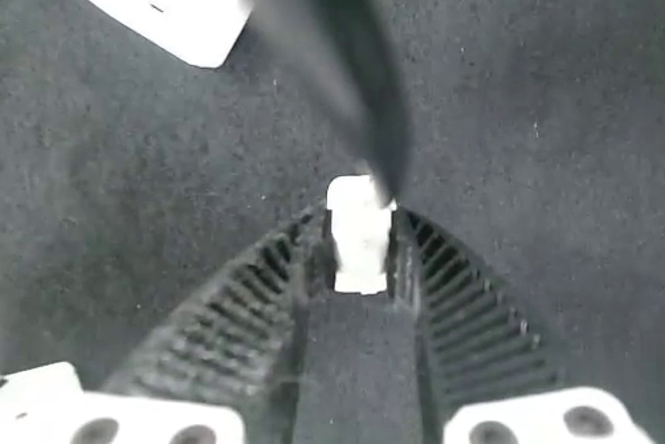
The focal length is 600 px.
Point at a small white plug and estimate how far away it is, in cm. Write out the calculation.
Position in the image: (359, 228)
Edges: (331, 233), (388, 233)
Span in the image = 388 − 331 = 57 px
Real span ≈ 1.2 cm
Distance from the camera = focal length × real span ÷ span in the image = 600 × 1.2 ÷ 57 = 12.6 cm
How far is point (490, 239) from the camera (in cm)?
20.7
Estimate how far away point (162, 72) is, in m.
0.202
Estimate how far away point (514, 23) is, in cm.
19.7
